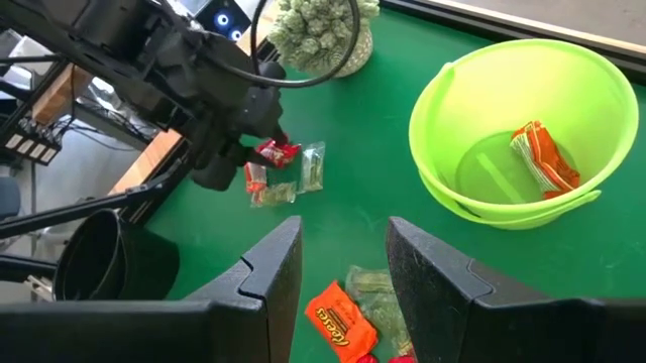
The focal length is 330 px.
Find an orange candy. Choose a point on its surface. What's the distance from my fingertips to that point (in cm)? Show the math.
Where the fingertips would meet: pixel (352, 234), depth ≈ 10.9 cm
Orange candy: pixel (542, 156), depth ≈ 30.7 cm
Ahead = object depth - fingertip depth = 30.7 - 10.9 = 19.8 cm
Right of the fingertips ≈ 19.9 cm
Down from the fingertips ≈ -3.9 cm
Distance = √(ahead² + right² + down²) = √(19.8² + 19.9² + (-3.9)²) = 28.3 cm
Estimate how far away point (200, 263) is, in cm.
51.2
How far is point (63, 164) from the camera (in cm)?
291.6
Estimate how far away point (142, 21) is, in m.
0.312
